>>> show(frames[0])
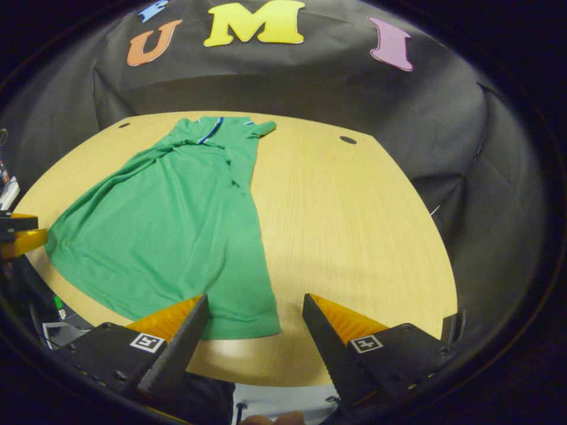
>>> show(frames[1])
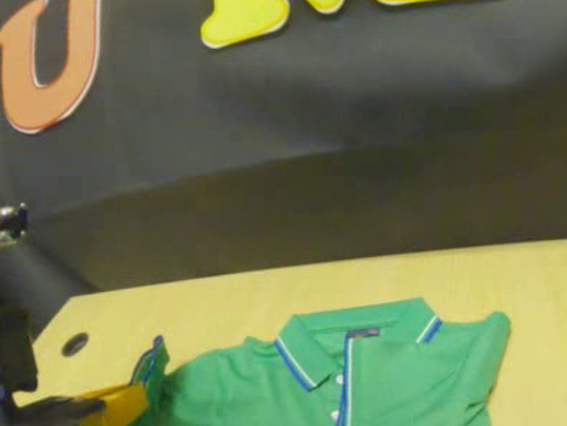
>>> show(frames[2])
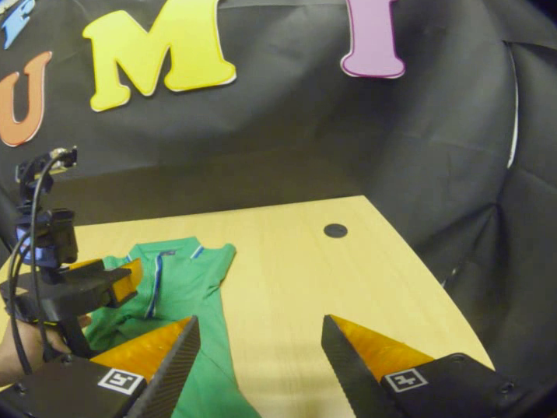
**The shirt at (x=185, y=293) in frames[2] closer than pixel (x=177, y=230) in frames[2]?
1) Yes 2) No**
1

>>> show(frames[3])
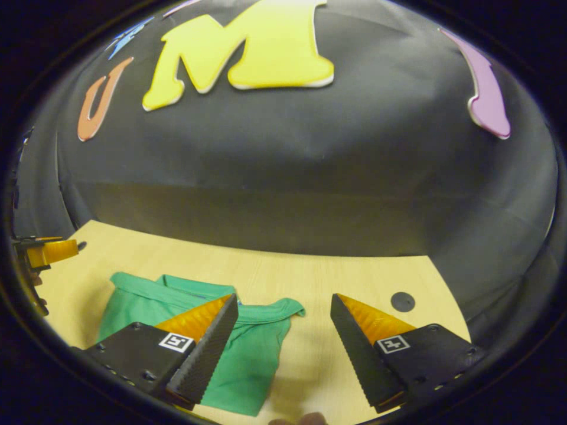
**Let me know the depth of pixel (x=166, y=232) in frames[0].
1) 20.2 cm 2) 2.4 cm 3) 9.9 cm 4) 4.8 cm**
1

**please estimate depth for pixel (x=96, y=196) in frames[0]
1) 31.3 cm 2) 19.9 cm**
2

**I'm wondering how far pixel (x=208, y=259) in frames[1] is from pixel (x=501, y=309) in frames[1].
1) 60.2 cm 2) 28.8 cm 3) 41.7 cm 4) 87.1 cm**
3

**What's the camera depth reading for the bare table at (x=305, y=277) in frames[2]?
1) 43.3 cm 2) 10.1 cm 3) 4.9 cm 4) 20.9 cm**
1

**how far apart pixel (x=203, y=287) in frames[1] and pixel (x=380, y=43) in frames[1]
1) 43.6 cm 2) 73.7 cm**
1

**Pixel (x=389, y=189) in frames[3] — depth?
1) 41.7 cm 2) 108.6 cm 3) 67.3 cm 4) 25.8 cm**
4

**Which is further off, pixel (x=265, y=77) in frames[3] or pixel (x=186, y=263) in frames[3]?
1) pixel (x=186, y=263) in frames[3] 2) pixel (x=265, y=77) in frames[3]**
1

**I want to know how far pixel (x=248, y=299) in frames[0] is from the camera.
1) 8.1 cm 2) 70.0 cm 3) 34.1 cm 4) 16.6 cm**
4

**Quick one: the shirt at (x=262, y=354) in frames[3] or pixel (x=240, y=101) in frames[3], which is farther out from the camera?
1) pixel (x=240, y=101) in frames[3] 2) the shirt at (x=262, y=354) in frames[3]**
1

